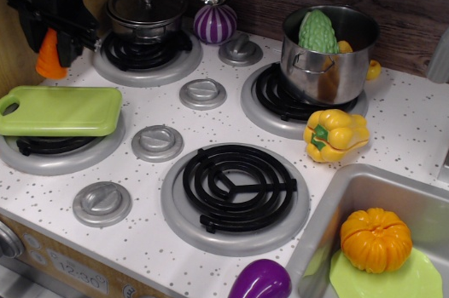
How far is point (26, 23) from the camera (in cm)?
48.8
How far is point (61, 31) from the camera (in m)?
0.477
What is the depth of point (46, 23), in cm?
48.9
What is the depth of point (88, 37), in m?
0.479
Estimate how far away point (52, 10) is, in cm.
46.0
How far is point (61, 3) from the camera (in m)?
0.460
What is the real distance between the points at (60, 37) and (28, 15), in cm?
3.7
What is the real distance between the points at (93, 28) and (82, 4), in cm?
3.2
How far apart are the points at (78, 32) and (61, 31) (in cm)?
1.5
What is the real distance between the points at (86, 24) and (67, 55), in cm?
4.5
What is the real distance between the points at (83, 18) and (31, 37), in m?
0.069
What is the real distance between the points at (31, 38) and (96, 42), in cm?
7.3
